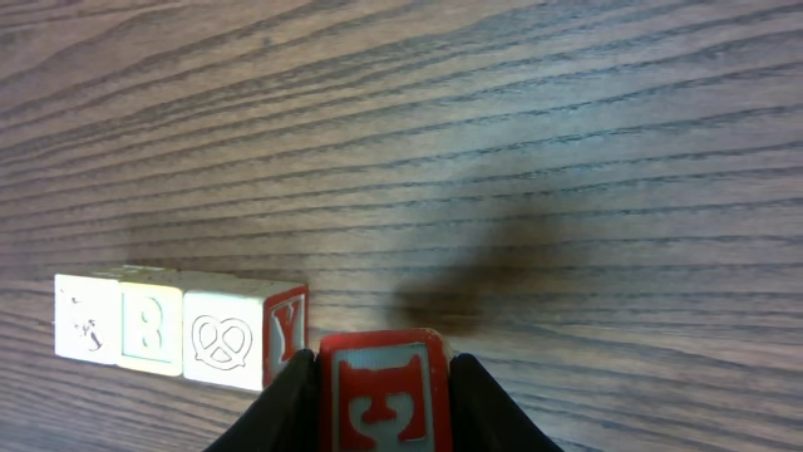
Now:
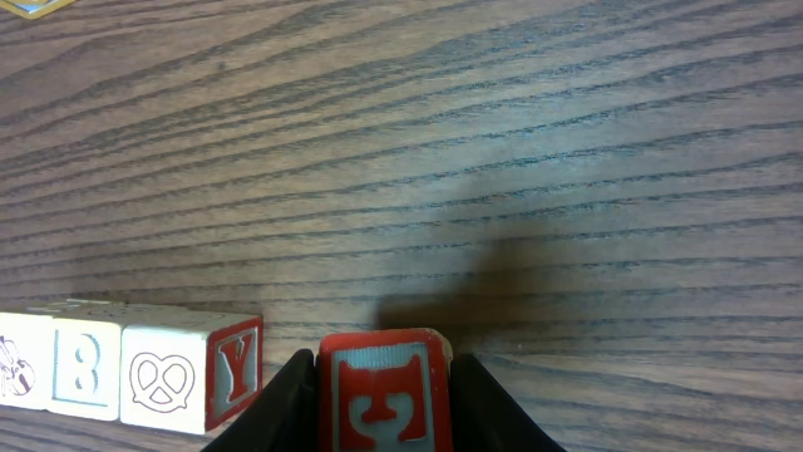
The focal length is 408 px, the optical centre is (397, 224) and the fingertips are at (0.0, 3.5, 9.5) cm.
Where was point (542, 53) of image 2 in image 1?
[591, 28]
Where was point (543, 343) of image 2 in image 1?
[581, 314]
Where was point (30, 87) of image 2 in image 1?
[81, 62]
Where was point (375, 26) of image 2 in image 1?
[421, 1]
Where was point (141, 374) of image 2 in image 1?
[202, 335]
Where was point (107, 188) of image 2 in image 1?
[157, 161]
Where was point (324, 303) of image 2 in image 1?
[366, 273]
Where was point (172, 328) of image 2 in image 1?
[230, 293]
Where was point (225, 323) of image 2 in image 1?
[276, 290]
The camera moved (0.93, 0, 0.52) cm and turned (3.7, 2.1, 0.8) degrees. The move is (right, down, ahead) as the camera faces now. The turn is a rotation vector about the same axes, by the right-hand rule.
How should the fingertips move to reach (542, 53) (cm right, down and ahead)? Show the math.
Same point in image 1: (591, 28)
Lens distortion: small
Without the rotation = (591, 28) rotated by (-3.7, -2.1, -0.8) degrees = (565, 60)
Disparity in x = 565 − 542 = 23 px
Pixels from centre = 565 − 397 = 168 px
Depth = (focal length × move right − pixels from centre × move ahead) ÷ disparity = (408 × 0.93 − 168 × 0.52) ÷ 23 = (379.44 − 87.36) ÷ 23 = 292.08 ÷ 23 = 12.7 cm
Right of the camera = (x − centre x) × depth ÷ focal length = (542 − 397) × 12.7 ÷ 408 = 4.5 cm
Down from the camera = (y − centre y) × depth ÷ focal length = (53 − 224) × 12.7 ÷ 408 = -5.3 cm
Offset = (right, down, depth) − fingertips = (4.5, -5.3, 12.7) − (0.0, 3.5, 9.5) = (4.5, -8.8, 3.2) cm
If I closed now, would that point be between the fingertips? no
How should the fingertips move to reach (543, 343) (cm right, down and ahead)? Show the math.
Same point in image 1: (581, 314)
Lens distortion: small
Without the rotation = (581, 314) rotated by (-3.7, -2.1, -0.8) degrees = (568, 338)
Disparity in x = 568 − 543 = 25 px
Pixels from centre = 568 − 397 = 171 px
Depth = (focal length × move right − pixels from centre × move ahead) ÷ disparity = (408 × 0.93 − 171 × 0.52) ÷ 25 = (379.44 − 88.92) ÷ 25 = 290.52 ÷ 25 = 11.6 cm
Right of the camera = (x − centre x) × depth ÷ focal length = (543 − 397) × 11.6 ÷ 408 = 4.2 cm
Down from the camera = (y − centre y) × depth ÷ focal length = (343 − 224) × 11.6 ÷ 408 = 3.4 cm
Offset = (right, down, depth) − fingertips = (4.2, 3.4, 11.6) − (0.0, 3.5, 9.5) = (4.2, -0.1, 2.1) cm
If I closed now, would that point be between the fingertips? no
